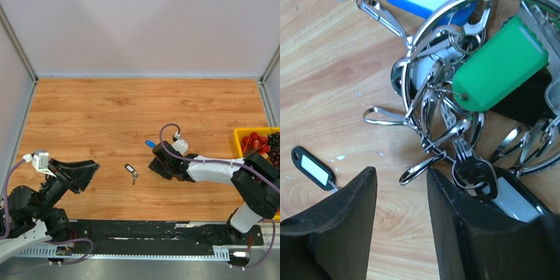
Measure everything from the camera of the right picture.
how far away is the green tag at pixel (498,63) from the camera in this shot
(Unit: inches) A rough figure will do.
4 inches
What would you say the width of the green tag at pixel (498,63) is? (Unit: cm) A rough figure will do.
2 centimetres
